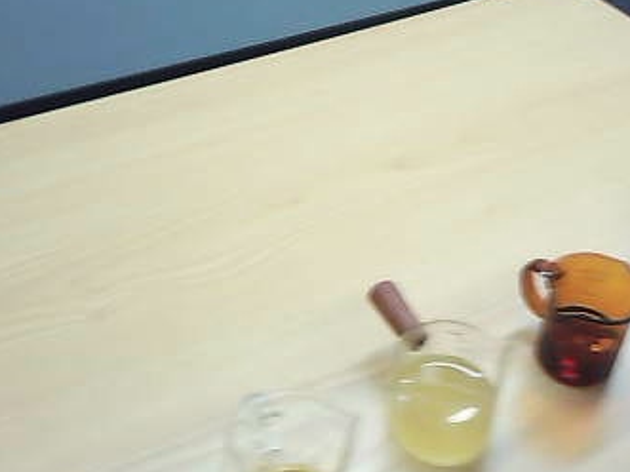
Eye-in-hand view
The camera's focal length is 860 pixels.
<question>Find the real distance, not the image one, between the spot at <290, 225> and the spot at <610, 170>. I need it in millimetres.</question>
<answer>263 mm</answer>
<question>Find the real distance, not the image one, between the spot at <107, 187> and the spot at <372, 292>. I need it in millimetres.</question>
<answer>239 mm</answer>
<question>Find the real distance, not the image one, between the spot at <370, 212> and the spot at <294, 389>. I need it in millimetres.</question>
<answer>170 mm</answer>
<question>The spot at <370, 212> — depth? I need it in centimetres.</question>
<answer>63 cm</answer>
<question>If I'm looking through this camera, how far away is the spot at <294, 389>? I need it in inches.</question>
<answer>20 in</answer>
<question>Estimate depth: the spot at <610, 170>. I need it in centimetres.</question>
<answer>68 cm</answer>
